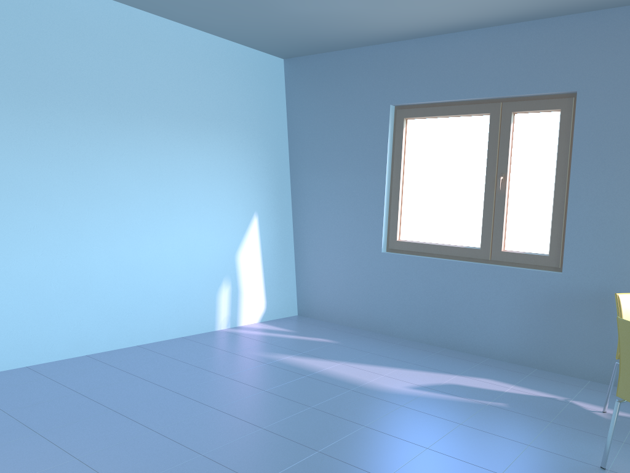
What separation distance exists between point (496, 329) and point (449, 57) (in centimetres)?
215

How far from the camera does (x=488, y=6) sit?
3.68 metres

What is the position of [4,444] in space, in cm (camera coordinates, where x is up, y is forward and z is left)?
(-92, 242, 138)

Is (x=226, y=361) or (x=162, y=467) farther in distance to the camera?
(x=226, y=361)

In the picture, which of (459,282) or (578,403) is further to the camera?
(459,282)

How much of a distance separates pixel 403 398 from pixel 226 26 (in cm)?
316

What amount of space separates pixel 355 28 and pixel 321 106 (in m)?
0.96

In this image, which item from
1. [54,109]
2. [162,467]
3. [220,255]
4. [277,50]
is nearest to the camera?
[162,467]

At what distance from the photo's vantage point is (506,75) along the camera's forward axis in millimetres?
4040

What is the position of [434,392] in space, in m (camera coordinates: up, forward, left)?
(-0.96, 3.36, -0.74)

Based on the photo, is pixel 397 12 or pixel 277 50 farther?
pixel 277 50

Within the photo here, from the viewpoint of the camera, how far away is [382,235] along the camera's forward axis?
4.73 metres

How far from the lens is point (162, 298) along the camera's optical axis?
164 inches

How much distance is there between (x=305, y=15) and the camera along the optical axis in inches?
160

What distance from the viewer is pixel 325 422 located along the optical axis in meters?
2.84

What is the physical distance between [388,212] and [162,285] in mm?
1993

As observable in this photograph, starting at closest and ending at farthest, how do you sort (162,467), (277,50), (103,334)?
(162,467)
(103,334)
(277,50)

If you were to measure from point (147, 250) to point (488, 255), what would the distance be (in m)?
2.59

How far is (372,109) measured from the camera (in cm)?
477

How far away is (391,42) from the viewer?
4.63 meters

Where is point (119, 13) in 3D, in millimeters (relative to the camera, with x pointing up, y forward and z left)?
(1617, 3966, 1420)

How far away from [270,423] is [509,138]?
107 inches

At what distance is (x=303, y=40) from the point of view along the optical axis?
185 inches
